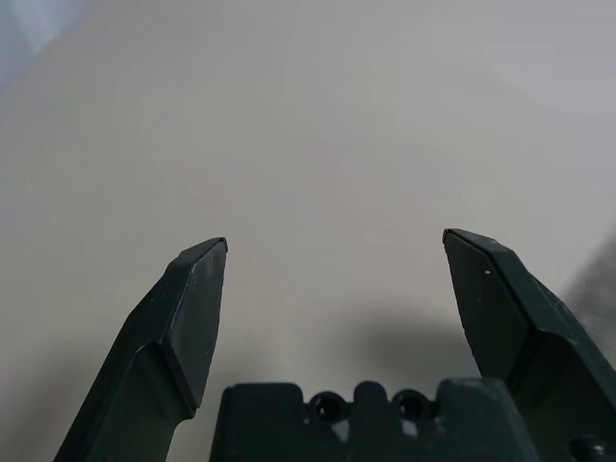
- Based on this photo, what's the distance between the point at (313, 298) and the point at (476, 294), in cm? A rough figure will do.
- 11 cm
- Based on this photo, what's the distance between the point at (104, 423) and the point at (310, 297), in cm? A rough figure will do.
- 14 cm
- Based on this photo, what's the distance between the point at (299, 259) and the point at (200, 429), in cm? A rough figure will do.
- 9 cm
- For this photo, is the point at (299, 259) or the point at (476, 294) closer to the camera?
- the point at (476, 294)
